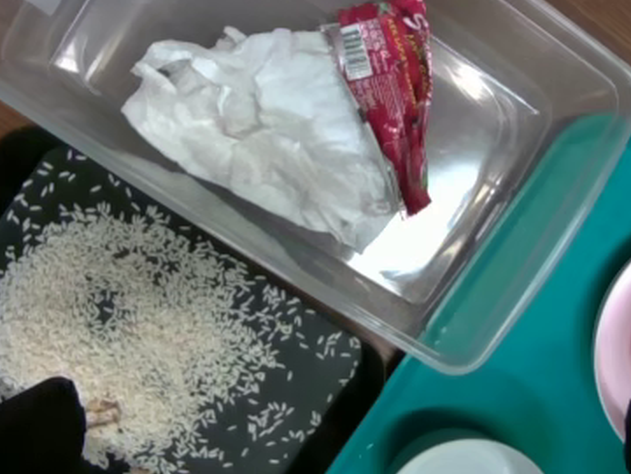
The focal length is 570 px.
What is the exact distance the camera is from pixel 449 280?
38.6 centimetres

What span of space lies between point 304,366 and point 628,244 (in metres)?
0.243

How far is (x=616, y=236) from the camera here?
1.271 feet

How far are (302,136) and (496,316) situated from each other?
15.4 cm

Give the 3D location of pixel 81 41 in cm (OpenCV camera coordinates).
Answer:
(-14.8, -12.4, 36.6)

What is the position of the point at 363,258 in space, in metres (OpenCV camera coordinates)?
(0.033, 0.014, 0.386)

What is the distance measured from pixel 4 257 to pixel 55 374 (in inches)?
3.26

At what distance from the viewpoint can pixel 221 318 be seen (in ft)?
1.270

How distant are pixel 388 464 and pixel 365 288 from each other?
0.125 m

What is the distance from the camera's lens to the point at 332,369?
392mm

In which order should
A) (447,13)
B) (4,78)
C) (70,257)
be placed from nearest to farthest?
(4,78)
(447,13)
(70,257)

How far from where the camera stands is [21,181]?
0.375 m

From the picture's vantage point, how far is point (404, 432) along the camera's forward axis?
39.8 cm

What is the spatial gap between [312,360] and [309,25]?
0.223m

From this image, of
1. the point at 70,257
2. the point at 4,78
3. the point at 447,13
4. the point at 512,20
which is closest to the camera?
the point at 512,20

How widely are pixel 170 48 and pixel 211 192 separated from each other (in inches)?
3.49

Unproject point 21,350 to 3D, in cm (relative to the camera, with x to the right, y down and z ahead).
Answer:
(-18.9, 7.3, 38.6)

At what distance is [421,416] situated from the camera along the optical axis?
0.397 metres

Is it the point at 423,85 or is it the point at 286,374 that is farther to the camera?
the point at 286,374

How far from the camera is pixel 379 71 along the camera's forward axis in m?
0.342

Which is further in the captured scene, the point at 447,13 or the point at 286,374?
the point at 286,374

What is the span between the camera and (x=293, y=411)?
1.294 feet

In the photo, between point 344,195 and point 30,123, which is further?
point 30,123
